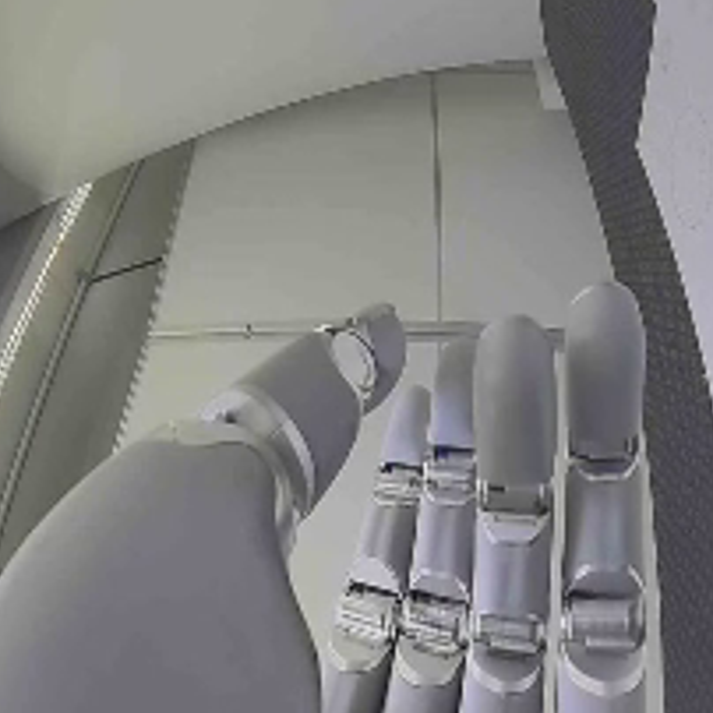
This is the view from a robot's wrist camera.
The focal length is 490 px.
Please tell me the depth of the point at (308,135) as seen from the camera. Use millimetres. 1656 millimetres.
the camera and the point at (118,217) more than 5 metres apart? No.
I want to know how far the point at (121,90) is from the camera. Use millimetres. 1354 millimetres.
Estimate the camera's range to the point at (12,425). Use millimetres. 1472 millimetres.
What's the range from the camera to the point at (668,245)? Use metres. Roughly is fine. 0.32 metres.
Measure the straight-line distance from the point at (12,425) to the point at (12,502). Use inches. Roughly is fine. 9 inches.
